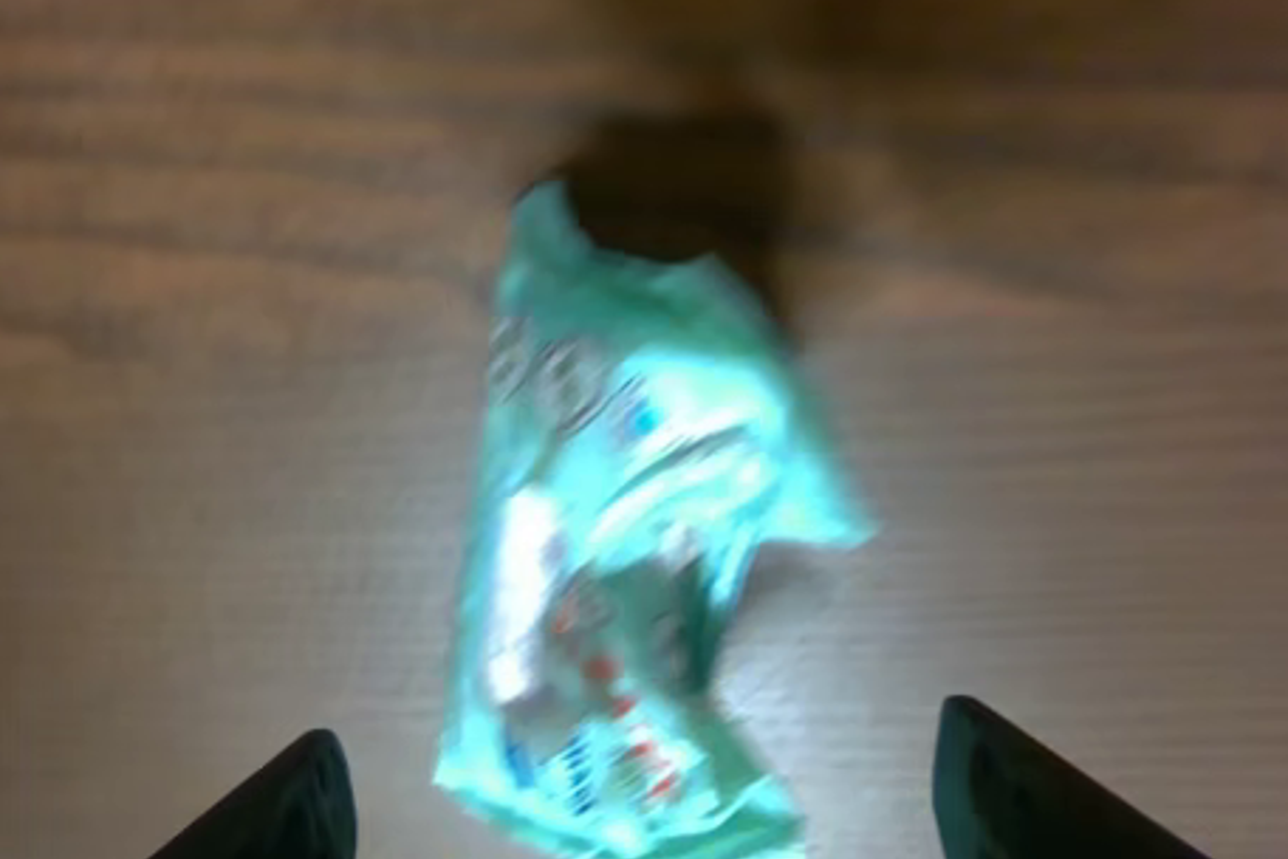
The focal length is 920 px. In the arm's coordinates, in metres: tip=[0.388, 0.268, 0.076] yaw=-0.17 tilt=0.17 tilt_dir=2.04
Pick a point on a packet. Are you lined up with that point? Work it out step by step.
Packet: at (625, 563)
Spot straight below the gripper: (651, 589)
Offset right in the image ~ -0.004 m
Offset up in the image ~ 0.004 m
Image right, in the arm's axes = (cos(yaw), sin(yaw)) = (cos(-0.17), sin(-0.17)) = (0.986, -0.169)
Image up, in the arm's axes = (-sin(yaw), cos(yaw)) = (0.169, 0.986)
Move = offset right * image right + offset up * image up = -0.004 * (0.986, -0.169) + 0.004 * (0.169, 0.986) = (-0.003, 0.005) m
Goal = tip + move = (0.388, 0.268) + (-0.003, 0.005) = (0.385, 0.273) m
Distance to move = sqrt((-0.003)**2 + 0.005**2) = 0.006 m
Lined up (within 0.02 m)? 0.006 < 0.02, so yes
